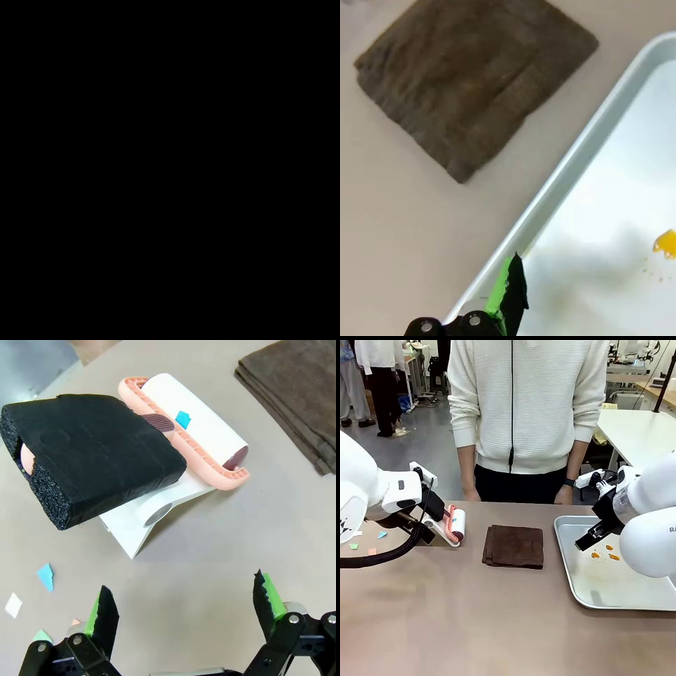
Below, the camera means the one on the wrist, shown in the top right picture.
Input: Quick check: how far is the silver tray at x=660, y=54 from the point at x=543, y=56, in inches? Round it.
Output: About 4 inches
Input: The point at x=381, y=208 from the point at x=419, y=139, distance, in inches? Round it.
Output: About 3 inches
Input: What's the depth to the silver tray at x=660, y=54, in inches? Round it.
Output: About 9 inches
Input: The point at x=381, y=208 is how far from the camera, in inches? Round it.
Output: About 10 inches
